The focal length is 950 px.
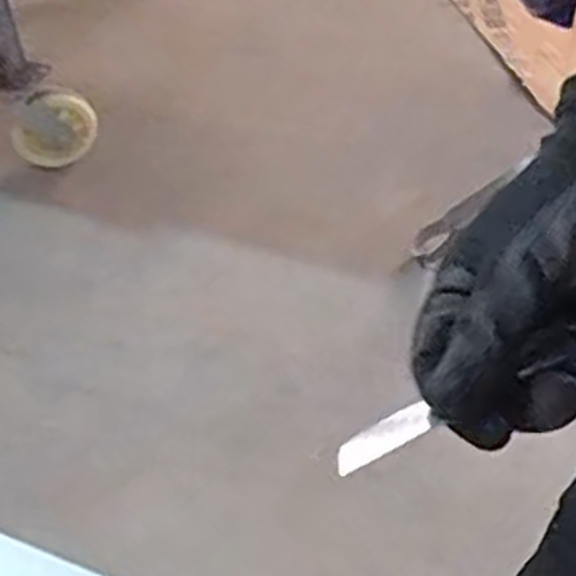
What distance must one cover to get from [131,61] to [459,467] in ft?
3.741

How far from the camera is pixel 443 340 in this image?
0.345 metres

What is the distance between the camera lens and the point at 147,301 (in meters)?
1.456

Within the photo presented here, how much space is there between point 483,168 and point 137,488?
0.796 m

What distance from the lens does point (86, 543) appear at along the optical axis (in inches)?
46.44

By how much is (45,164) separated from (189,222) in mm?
254

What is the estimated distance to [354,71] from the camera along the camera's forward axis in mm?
2168

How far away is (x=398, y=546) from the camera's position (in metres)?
1.180

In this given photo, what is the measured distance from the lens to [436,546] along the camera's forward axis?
1.177 metres

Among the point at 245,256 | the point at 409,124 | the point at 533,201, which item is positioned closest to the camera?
the point at 533,201

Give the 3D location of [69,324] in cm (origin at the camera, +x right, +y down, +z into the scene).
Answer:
(-31.1, 4.9, 141.0)

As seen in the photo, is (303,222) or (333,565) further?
(303,222)

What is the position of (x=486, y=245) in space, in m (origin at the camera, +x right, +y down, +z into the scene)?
(0.072, -0.015, 0.341)

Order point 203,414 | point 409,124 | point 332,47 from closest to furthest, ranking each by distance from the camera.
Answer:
1. point 203,414
2. point 409,124
3. point 332,47

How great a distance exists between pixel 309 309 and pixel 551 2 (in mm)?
1066

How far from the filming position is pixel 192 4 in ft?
7.012

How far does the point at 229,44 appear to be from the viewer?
2.115 m

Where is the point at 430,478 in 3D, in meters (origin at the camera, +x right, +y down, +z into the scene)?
(0.180, 0.238, 1.210)

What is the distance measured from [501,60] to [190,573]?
112.0cm

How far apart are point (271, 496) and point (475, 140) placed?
764 millimetres

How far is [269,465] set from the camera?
4.087ft

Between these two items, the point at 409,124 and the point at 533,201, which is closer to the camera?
the point at 533,201

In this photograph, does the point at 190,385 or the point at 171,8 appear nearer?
the point at 190,385
